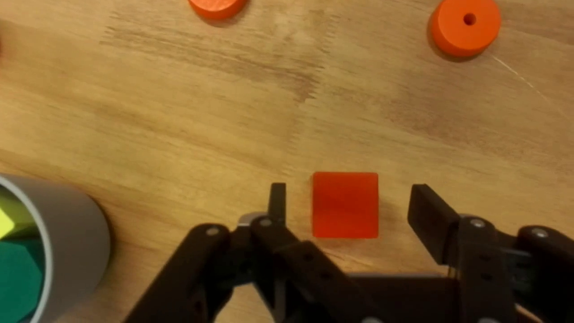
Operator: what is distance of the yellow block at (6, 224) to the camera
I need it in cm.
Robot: Somewhere near 15.5cm.
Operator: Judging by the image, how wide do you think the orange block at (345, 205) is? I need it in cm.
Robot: I'd put it at 3.3cm.
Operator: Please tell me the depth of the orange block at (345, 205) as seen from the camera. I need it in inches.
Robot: I'd say 6.4in.
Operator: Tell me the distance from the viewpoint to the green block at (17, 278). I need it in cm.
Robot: Maybe 15.1cm.
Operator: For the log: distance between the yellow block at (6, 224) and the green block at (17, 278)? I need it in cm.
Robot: The distance is about 2.5cm.
